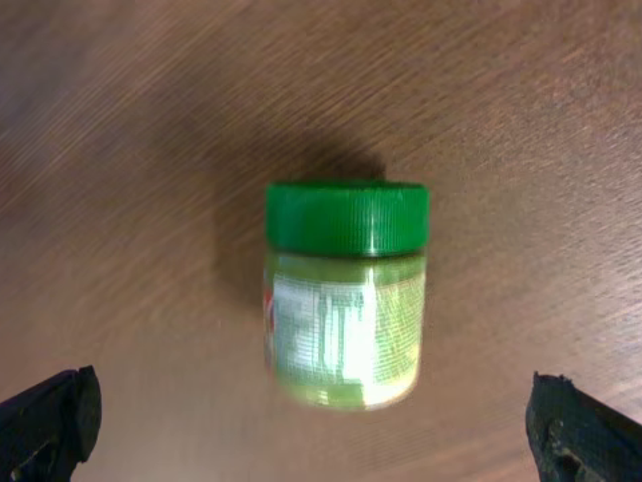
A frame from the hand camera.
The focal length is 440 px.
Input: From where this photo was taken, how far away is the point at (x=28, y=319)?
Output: 10.5 in.
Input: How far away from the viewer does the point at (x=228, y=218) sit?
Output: 9.0 in.
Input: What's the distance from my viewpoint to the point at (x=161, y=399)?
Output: 10.2 in.
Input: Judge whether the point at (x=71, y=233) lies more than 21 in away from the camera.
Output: No.
